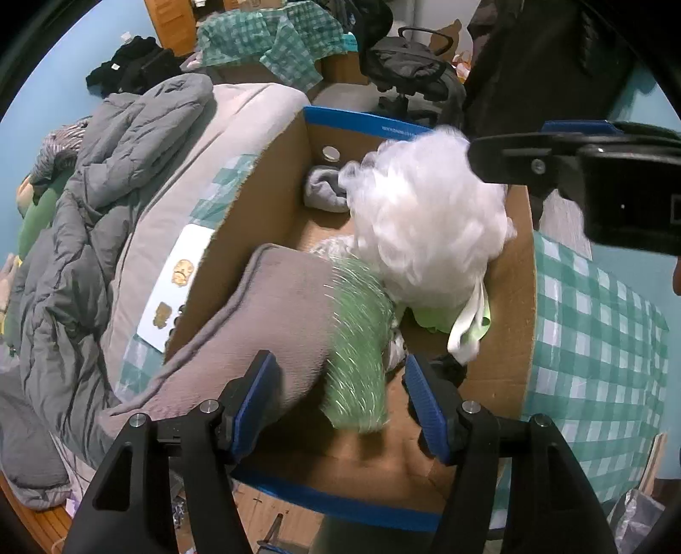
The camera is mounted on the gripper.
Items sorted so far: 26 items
Question: Check the photo: how much farther is the surface at <331, 460> than the spot at <273, 311>? No need to be exact. Spell it out.
Answer: Four centimetres.

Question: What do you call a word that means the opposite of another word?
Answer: An antonym.

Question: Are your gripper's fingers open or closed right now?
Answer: Open.

Question: I need to know which is nearer the camera, the light green cloth at <433, 319> or the spot at <324, 192>.
Answer: The light green cloth.

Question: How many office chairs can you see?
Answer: One.

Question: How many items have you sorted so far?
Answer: 26 items.

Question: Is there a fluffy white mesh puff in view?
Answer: Yes, there is.

Question: Camera-to-blurred green sparkly cloth at <358, 341> range? No need to be exact. Spell it out.
Answer: Sixteen centimetres.

